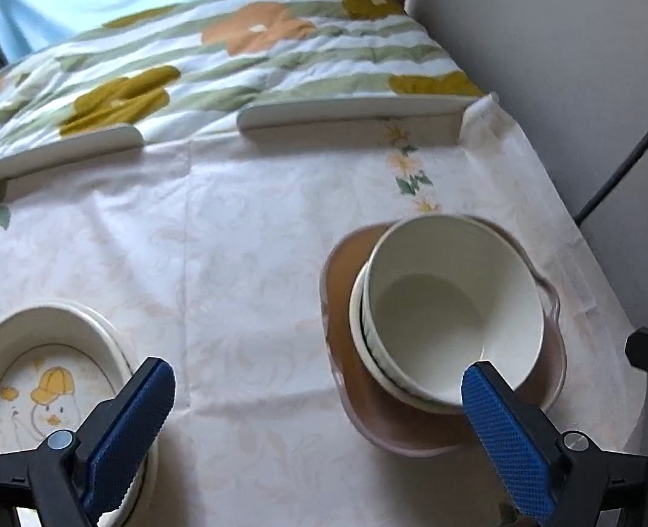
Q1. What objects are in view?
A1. Bowls, a brown dish, a tablecloth, patterned fabric and gripper fingers.

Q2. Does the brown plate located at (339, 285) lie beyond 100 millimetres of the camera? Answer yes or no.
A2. Yes.

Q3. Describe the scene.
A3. A pale tablecloth covers a surface with stacked dishes on it. On the right, white bowls sit in a brown wavy-edged dish, and on the left is a round white dish with a cartoon character in a yellow cap. Striped floral fabric lies at the back, and two black gripper fingers with blue pads reach in from the bottom.

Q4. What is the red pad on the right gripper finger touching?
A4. The pad on the right gripper finger is blue, not red, and it appears in front of the stacked bowls.

